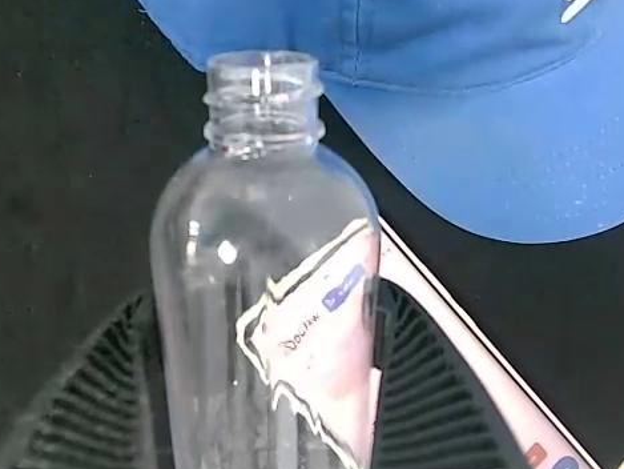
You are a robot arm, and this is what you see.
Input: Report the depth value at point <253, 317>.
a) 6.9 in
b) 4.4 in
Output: b
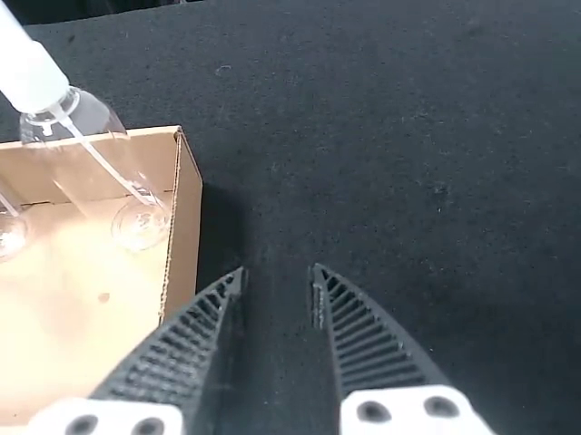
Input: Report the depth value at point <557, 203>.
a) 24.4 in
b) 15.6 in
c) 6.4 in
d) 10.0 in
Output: d
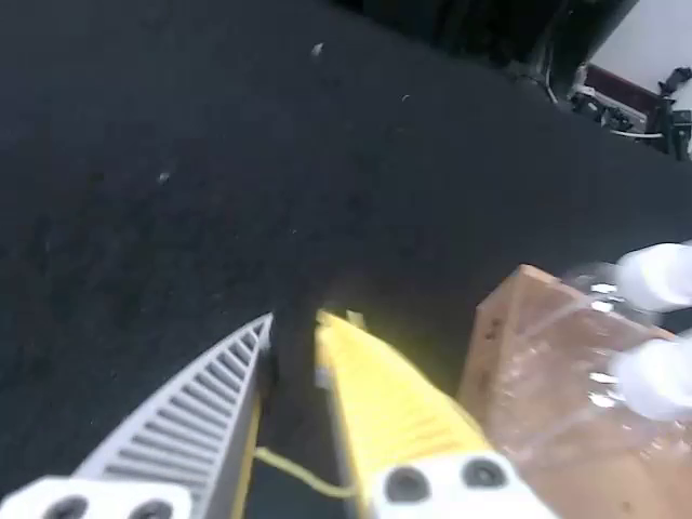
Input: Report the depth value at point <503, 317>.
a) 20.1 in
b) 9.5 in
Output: b
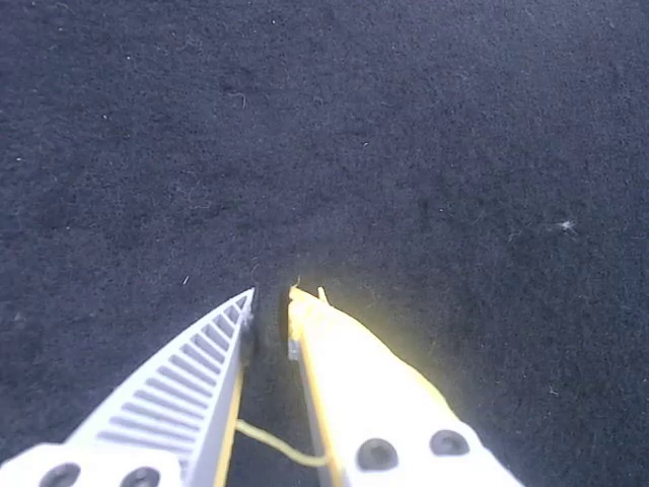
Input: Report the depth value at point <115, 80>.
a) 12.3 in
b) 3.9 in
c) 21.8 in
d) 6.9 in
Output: d
